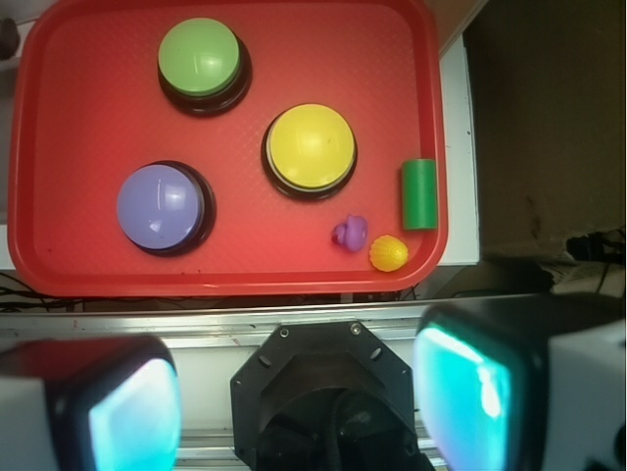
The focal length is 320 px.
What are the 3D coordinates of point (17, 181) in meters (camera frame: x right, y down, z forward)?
(-0.262, -0.055, 0.280)

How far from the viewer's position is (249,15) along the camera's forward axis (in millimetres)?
307

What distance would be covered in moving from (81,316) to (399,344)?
0.29 m

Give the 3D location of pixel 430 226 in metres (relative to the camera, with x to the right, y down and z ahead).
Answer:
(0.116, -0.012, 0.280)

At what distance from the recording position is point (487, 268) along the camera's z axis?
306mm

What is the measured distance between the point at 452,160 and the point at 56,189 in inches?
15.06

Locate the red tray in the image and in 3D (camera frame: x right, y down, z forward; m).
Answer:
[89, 118], at (-0.200, -0.117, 0.298)

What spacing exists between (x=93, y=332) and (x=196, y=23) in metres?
0.29

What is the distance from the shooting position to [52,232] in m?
0.29

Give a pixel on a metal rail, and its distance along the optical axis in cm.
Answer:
[246,318], 29.1 cm

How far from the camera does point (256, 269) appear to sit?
0.982 ft

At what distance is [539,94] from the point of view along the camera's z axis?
0.941ft

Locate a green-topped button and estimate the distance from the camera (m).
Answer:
(203, 64), 0.271 m

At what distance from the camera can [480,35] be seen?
1.025 ft

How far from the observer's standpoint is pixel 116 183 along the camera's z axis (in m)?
0.30

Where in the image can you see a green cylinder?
[418, 192]

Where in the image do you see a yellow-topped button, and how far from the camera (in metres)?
[311,149], 0.271 metres

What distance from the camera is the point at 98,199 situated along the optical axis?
29.6 centimetres

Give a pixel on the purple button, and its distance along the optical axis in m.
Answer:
(162, 206), 0.267 m

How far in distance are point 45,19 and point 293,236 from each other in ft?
1.11
